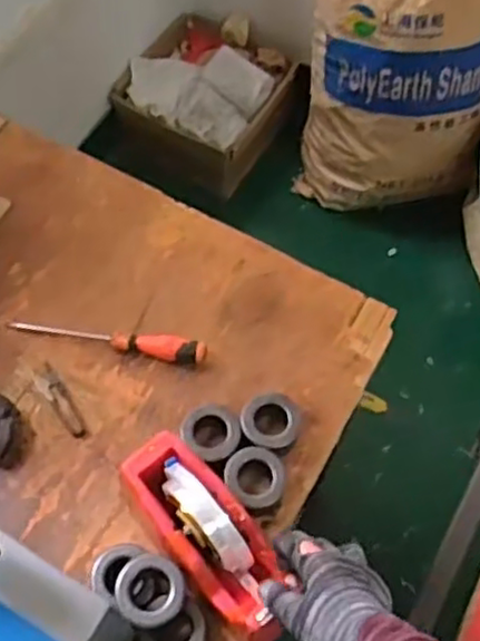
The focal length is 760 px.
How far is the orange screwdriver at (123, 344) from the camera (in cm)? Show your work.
Edge pixels: (14, 321), (204, 358)
Actual size across the line of sight: about 21.4 cm
Apparent size = sqrt((204 - 14)^2 + (358 - 321)^2) = 194 px
Depth = focal length * actual size / apparent size = 760 * 21.4 / 194 = 83.8 cm
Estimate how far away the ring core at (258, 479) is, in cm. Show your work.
Edge pixels: (254, 446), (254, 513)
Actual size across the line of sight: about 6.7 cm
Apparent size = 513 - 446 = 67 px
Depth = focal length * actual size / apparent size = 760 * 6.7 / 67 = 76.0 cm
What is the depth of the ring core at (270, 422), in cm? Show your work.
Edge pixels: (240, 422), (301, 422)
Actual size across the line of sight: about 6.4 cm
Apparent size = 301 - 240 = 61 px
Depth = focal length * actual size / apparent size = 760 * 6.4 / 61 = 79.7 cm
